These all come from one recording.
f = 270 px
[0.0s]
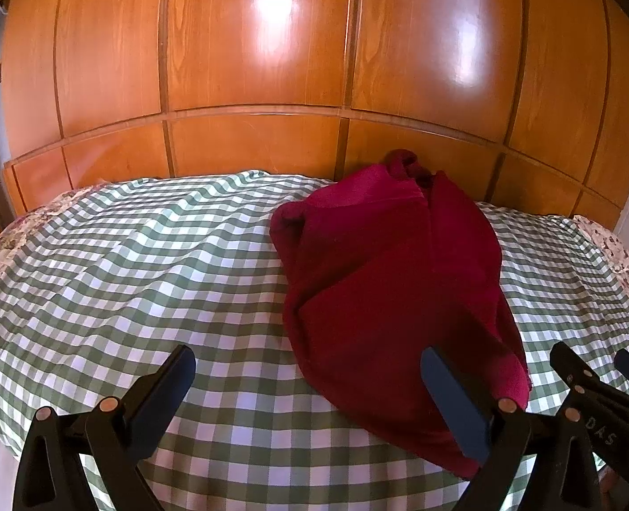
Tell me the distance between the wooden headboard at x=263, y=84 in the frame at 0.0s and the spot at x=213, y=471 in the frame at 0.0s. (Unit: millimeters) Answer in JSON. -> {"result_mm": 617}
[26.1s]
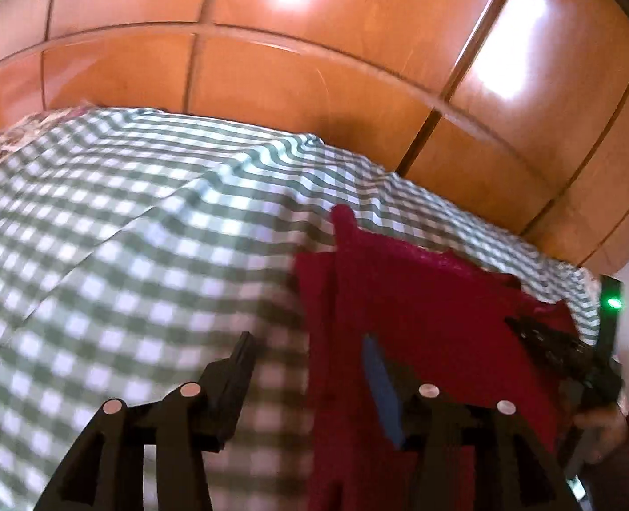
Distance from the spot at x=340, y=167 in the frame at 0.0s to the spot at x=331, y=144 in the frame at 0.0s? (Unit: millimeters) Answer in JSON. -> {"result_mm": 55}
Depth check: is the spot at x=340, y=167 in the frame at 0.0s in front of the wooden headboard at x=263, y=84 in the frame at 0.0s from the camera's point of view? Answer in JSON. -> {"result": false}
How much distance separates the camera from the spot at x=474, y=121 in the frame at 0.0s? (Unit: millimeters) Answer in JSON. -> {"result_mm": 497}
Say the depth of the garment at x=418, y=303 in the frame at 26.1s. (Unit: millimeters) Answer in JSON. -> {"result_mm": 214}
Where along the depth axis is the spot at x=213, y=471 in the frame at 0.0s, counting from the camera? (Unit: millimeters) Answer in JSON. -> {"result_mm": 140}
